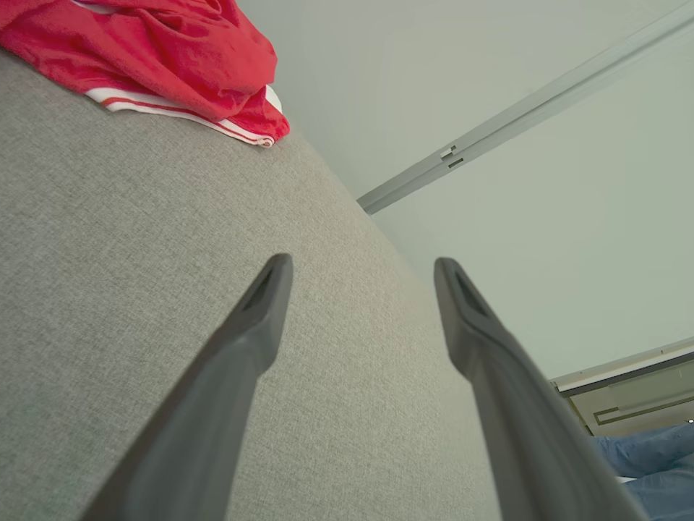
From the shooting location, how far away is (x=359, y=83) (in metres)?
0.65

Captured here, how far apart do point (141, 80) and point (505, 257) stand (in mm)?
885

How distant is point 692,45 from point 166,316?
90.6cm

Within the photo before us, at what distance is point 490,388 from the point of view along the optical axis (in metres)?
0.07

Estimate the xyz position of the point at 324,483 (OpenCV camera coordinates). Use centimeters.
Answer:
(-1.4, 14.3, 22.9)

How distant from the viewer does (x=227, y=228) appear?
0.24 metres

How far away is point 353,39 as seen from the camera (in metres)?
0.61

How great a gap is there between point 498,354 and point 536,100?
745mm

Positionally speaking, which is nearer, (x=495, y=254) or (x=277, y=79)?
(x=277, y=79)

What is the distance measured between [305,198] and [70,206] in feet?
0.69

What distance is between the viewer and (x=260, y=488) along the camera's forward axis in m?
0.19

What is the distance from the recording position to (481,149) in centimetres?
73.0

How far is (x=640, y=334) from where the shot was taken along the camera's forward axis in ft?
3.46

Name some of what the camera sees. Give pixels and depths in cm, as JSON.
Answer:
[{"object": "garment", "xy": [160, 58], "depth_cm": 22.8}]

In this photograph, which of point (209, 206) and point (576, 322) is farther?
point (576, 322)

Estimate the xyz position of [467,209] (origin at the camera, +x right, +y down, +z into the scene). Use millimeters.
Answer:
(282, -120, 822)

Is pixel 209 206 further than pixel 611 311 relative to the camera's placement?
No

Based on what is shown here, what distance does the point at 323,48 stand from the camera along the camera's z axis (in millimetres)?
619
